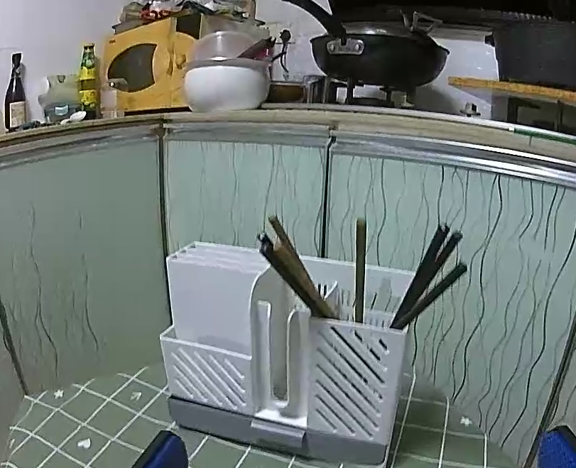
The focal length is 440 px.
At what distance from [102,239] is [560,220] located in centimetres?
88.1

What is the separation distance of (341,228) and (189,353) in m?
0.412

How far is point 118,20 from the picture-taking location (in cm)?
134.0

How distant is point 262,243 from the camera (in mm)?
310

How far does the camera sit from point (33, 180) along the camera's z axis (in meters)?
0.747

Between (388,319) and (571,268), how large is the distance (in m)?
0.329

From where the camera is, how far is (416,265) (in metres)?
0.684

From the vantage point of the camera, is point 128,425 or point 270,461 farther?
point 128,425

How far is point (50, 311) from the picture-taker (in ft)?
2.681

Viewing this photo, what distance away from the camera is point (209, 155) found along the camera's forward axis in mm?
908

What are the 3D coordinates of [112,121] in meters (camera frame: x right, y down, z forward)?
(-0.382, -0.255, 0.875)

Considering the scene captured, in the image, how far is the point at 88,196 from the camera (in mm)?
864

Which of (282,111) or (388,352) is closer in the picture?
(388,352)

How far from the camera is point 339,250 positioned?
766 mm

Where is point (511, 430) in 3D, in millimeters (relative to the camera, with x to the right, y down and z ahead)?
(380, 329, 621)

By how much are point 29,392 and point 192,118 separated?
2.221ft

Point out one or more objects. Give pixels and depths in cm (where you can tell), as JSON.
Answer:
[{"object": "standing chopsticks", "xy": [361, 270]}, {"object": "holder", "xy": [287, 353], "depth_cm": 37.1}]

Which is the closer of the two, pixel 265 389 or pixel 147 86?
pixel 265 389
